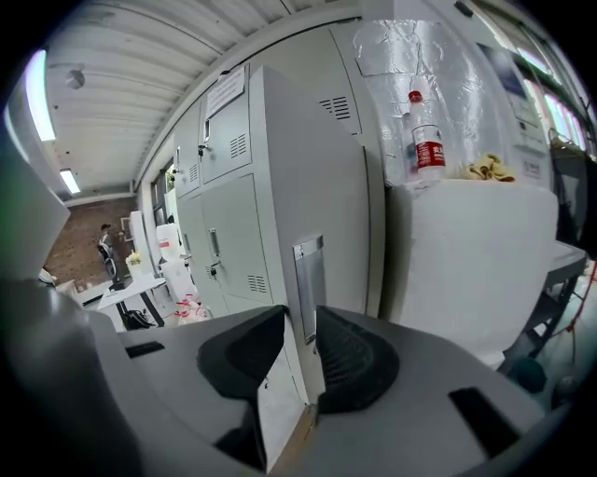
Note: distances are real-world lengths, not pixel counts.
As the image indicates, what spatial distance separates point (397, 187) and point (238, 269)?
21.05 inches

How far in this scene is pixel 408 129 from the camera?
0.779 feet

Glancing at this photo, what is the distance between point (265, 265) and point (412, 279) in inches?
14.98

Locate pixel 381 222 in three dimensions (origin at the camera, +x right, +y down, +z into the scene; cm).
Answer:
(17.0, -3.4, 27.3)

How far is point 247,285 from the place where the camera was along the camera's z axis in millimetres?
479

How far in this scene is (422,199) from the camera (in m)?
0.188

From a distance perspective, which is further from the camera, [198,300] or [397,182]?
[198,300]

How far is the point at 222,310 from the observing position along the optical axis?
628mm

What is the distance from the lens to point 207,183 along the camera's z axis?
465 mm

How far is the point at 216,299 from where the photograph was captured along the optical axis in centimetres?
62.0

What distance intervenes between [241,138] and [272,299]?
20.78 inches

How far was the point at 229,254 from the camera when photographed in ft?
1.578

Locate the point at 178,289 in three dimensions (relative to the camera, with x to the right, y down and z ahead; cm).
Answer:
(-161.4, 68.2, 147.6)

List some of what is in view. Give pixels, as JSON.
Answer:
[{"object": "metal handle plate", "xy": [310, 279]}, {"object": "locker door", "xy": [327, 186]}]

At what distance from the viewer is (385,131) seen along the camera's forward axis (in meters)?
0.275

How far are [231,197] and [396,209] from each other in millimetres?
461

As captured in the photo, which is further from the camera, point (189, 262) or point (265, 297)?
point (189, 262)

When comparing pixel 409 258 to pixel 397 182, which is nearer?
pixel 409 258
